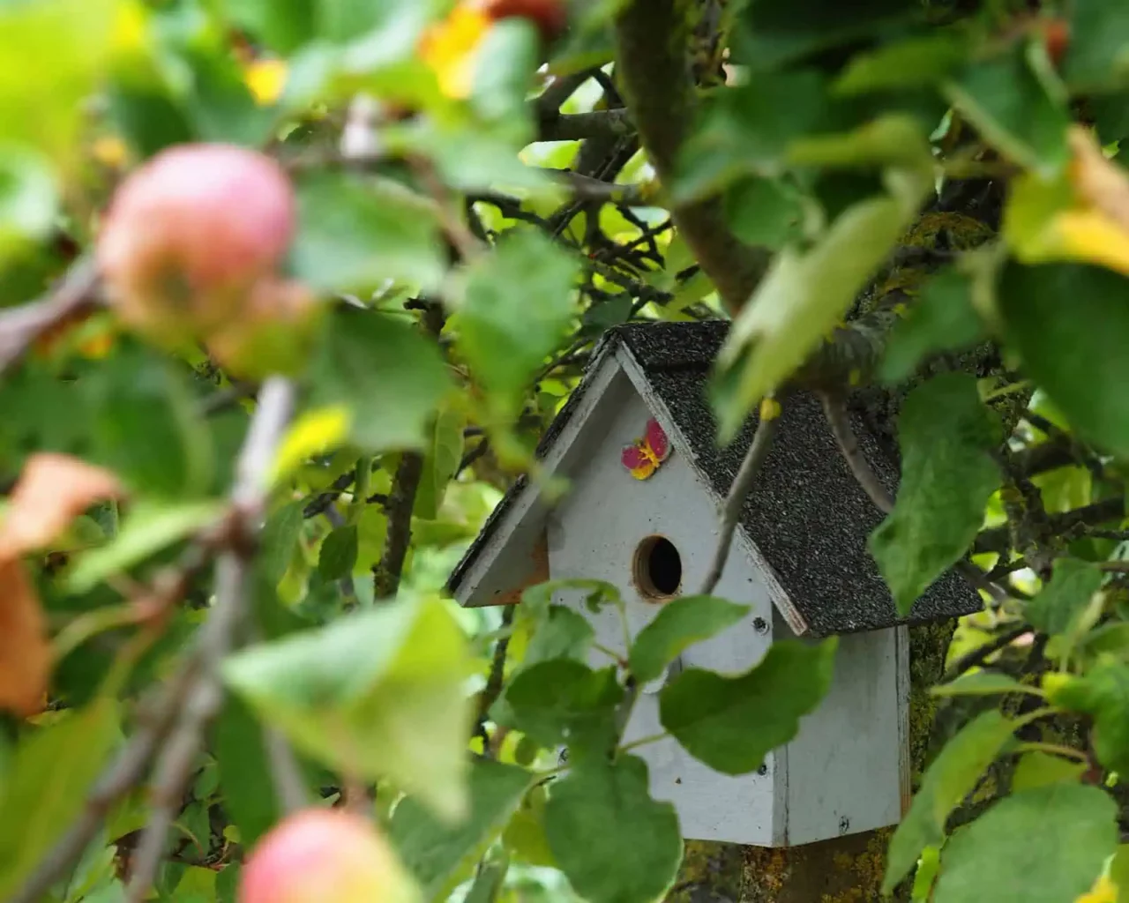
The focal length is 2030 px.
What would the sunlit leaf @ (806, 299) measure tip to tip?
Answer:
3.3 inches.
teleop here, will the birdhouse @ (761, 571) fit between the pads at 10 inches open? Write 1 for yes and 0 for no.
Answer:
1
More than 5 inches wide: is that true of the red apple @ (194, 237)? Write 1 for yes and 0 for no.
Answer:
0
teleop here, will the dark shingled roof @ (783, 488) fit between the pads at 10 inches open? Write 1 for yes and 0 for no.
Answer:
1
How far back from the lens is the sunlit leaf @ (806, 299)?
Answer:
20.7 inches.
